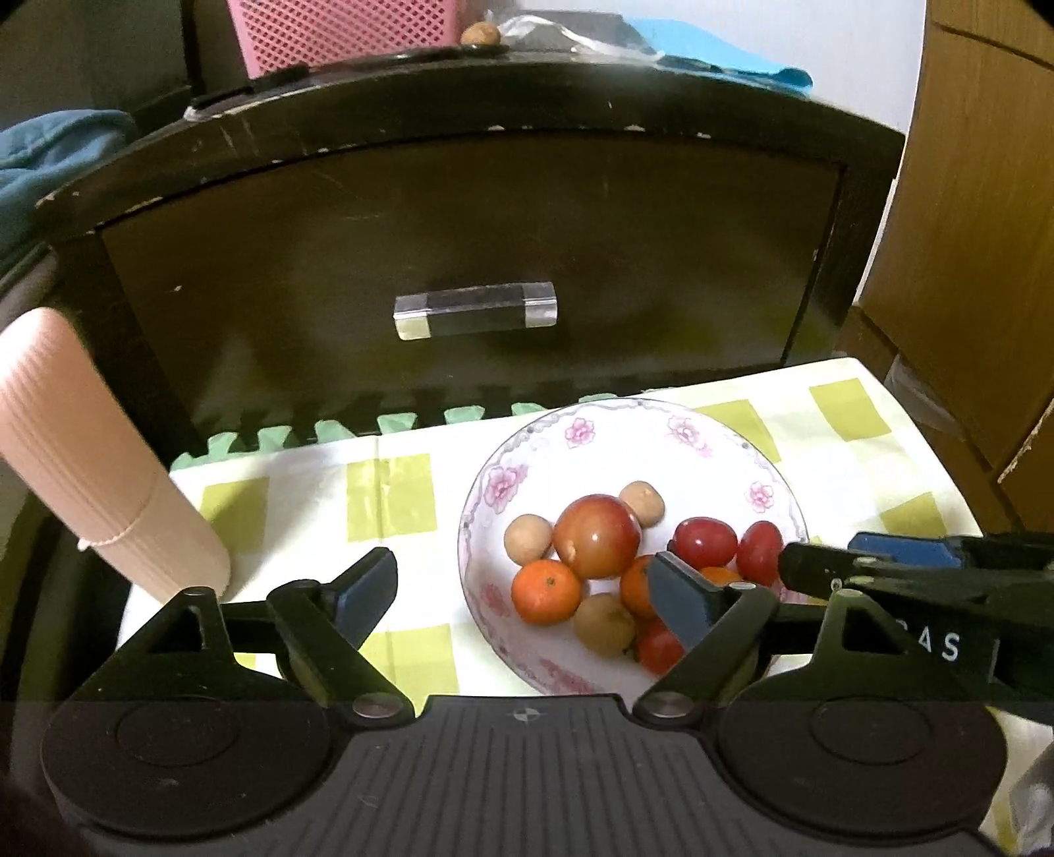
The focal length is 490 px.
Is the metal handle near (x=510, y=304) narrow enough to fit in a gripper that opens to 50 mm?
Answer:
yep
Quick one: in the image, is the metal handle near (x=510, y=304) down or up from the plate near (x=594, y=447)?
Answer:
up
